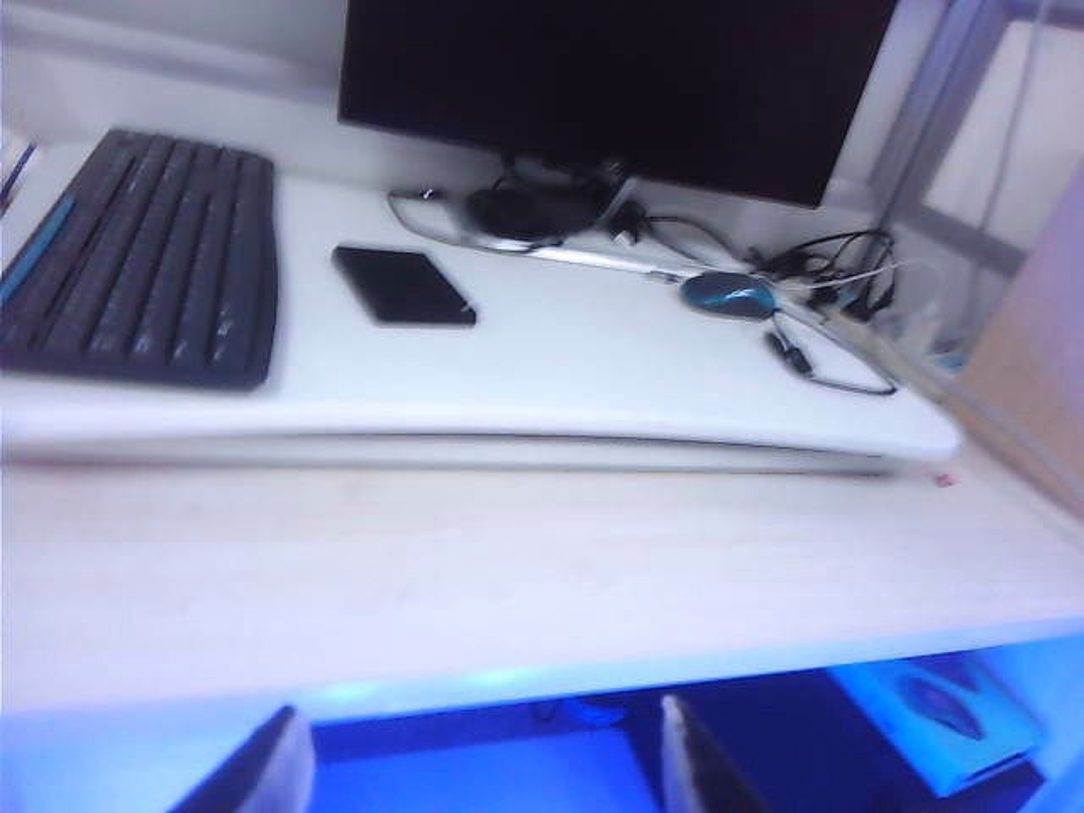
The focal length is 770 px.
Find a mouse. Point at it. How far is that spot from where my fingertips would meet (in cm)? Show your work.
Where the fingertips would meet: at (481, 716), depth ~ 9.5 cm
Mouse: at (717, 292), depth ~ 74.6 cm
Ahead = object depth - fingertip depth = 74.6 - 9.5 = 65.1 cm
Right of the fingertips ~ 16.5 cm
Down from the fingertips ~ -15.1 cm
Straight-line distance = sqrt(ahead**2 + right**2 + down**2) = sqrt(65.1**2 + 16.5**2 + (-15.1)**2) = 68.8 cm
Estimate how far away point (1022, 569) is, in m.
0.602
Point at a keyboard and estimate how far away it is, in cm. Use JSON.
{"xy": [144, 280], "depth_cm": 46.9}
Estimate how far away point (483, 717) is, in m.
1.228
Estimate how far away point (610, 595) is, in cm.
45.6
